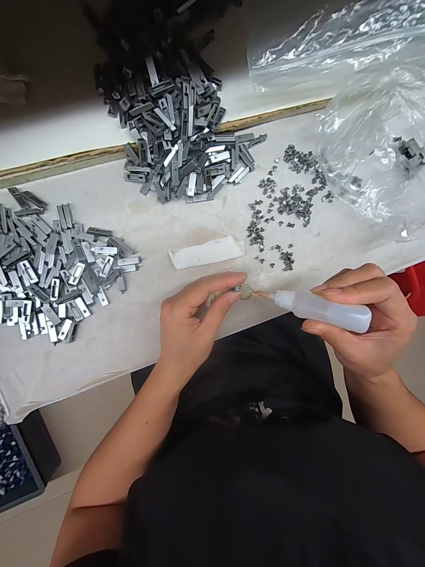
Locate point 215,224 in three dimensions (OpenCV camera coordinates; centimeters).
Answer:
(0.4, -7.0, 24.6)

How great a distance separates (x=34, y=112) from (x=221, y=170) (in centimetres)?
18.9

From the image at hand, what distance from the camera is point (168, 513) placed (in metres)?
0.165

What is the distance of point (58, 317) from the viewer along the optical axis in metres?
0.224

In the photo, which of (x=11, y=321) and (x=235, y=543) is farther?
(x=11, y=321)

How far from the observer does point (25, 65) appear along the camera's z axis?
7.59 inches

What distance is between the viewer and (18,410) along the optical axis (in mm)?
221

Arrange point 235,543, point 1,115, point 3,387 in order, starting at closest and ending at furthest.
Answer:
point 235,543, point 1,115, point 3,387

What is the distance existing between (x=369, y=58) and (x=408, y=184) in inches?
6.00

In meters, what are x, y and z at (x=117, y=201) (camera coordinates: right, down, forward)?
(-0.106, -0.092, 0.232)

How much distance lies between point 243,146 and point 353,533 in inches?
13.74

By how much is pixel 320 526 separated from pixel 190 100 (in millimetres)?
363

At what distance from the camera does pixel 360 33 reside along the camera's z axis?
7.02 inches

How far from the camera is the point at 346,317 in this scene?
5.85 inches

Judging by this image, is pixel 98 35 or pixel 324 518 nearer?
pixel 324 518

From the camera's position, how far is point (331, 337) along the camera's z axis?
162 mm

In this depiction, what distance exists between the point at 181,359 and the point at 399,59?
33.6 centimetres

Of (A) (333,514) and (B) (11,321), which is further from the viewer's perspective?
(B) (11,321)

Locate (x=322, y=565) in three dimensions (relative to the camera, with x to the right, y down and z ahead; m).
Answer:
(0.070, 0.180, 0.132)

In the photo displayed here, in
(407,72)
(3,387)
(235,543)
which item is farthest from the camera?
(3,387)

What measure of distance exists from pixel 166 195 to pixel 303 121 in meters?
0.192

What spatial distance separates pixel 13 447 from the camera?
80.5 cm

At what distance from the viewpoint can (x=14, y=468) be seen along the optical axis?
831 millimetres
